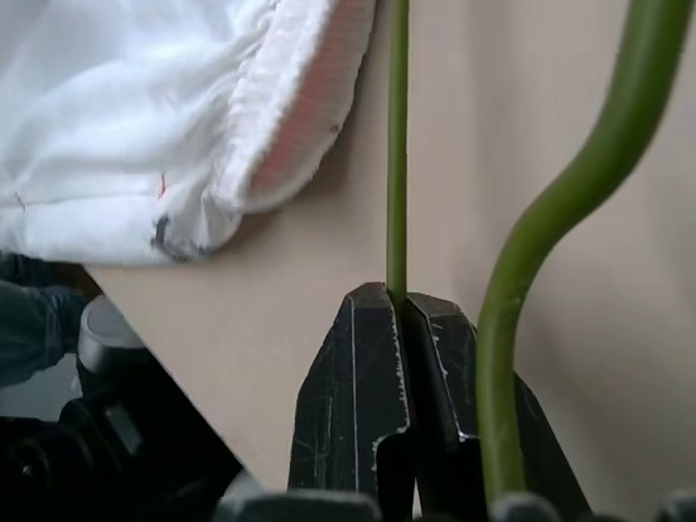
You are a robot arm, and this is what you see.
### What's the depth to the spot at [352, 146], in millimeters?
146 mm

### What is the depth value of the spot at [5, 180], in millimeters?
292 mm

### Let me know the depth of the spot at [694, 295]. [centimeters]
9.9 cm

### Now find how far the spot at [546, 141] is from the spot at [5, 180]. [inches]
11.8 in

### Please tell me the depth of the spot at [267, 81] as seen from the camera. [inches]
5.9 in

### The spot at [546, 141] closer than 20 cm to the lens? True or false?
True

